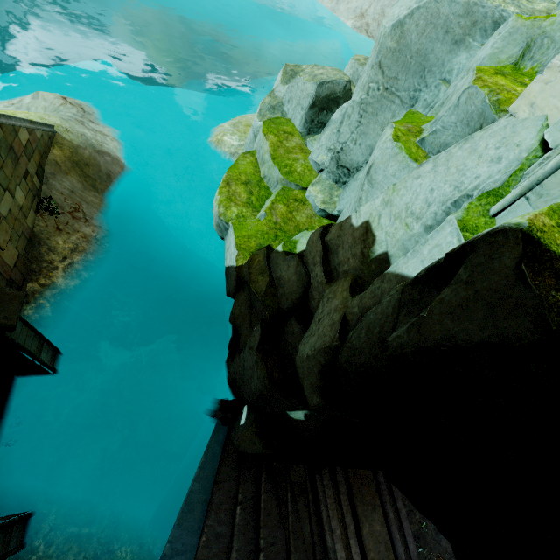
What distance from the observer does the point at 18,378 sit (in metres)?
6.95

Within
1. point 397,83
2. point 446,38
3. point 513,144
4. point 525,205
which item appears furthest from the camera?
point 397,83

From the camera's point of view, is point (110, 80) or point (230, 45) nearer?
point (110, 80)

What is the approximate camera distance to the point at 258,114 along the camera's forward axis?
34.4 feet

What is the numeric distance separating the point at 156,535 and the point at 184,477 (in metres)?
1.14

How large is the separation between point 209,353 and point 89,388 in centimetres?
323

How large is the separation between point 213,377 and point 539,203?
845 cm

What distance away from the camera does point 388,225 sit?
384 cm

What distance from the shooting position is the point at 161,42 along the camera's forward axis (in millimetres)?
28266

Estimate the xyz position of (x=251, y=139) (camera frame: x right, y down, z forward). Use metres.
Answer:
(-1.11, -5.46, 10.88)

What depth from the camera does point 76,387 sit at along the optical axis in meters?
7.34

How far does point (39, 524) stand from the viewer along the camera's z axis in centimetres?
581

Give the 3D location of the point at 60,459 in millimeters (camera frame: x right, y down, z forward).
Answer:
(-5162, 4234, 6594)

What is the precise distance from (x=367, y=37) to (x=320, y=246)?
37.1 m

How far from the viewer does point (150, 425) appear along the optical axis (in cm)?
751

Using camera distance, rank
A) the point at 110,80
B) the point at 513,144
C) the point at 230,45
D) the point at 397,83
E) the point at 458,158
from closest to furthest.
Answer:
the point at 513,144, the point at 458,158, the point at 397,83, the point at 110,80, the point at 230,45

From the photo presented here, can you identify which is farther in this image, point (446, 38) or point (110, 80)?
point (110, 80)

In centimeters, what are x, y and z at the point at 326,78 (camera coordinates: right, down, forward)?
(156, -670, 930)

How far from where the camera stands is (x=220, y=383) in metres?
8.60

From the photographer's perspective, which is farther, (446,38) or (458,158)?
(446,38)

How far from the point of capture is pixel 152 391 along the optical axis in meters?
7.95

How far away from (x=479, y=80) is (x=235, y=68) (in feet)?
98.2

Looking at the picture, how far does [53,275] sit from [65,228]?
1532mm
